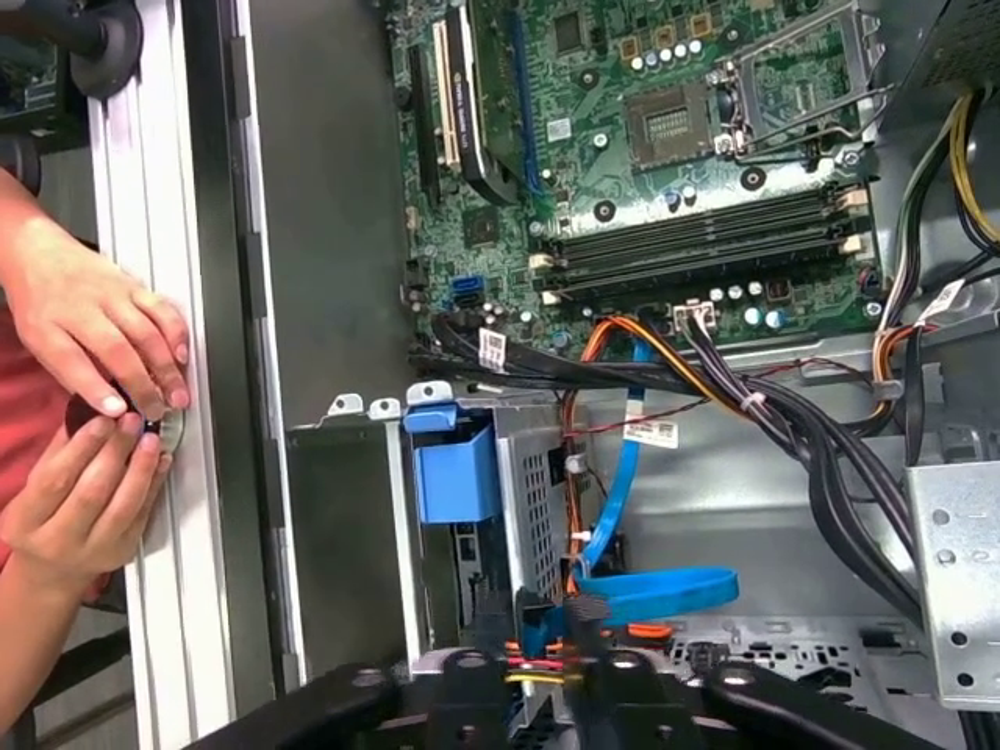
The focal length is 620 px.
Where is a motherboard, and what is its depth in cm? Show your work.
Position in the image: (661, 160)
Endpoints: (403, 179), (873, 171)
Apparent size = sqrt((873 - 403)^2 + (179 - 171)^2) = 470 px
Real size ≈ 25.4 cm
Distance from the camera = focal length * real size / apparent size = 620 * 25.4 / 470 = 33.5 cm
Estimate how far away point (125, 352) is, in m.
0.42
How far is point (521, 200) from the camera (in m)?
0.35
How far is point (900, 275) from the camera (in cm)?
27.8
